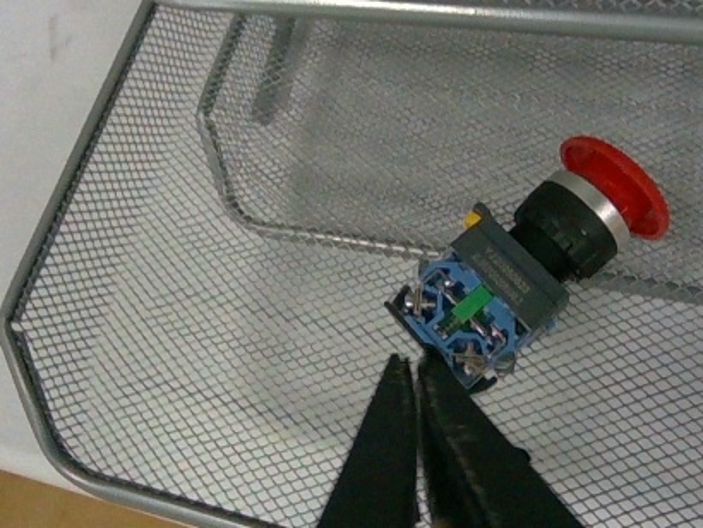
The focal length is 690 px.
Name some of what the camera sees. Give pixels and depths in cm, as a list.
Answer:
- button [535, 264]: 18.6 cm

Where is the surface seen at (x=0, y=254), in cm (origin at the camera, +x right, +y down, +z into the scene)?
(-18.9, -0.5, 36.0)

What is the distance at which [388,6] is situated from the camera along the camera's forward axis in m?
0.18

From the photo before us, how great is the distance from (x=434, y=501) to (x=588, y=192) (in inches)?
4.93

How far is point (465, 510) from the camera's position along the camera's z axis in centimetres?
7.5

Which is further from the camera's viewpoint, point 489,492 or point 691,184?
point 691,184

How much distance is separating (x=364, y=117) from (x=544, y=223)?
7.07 inches

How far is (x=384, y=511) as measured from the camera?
71 mm

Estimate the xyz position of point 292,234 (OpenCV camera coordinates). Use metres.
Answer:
(-0.028, -0.014, 0.318)

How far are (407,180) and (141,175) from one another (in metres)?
0.14

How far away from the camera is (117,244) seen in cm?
22.6

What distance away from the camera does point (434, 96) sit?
0.35m

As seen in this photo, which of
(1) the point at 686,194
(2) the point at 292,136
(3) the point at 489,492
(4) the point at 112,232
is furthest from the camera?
(2) the point at 292,136

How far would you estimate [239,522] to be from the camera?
18.4cm

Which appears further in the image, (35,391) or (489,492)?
(35,391)

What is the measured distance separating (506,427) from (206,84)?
18.4cm

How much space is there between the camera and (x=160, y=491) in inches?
7.53

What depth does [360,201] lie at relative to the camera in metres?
0.33
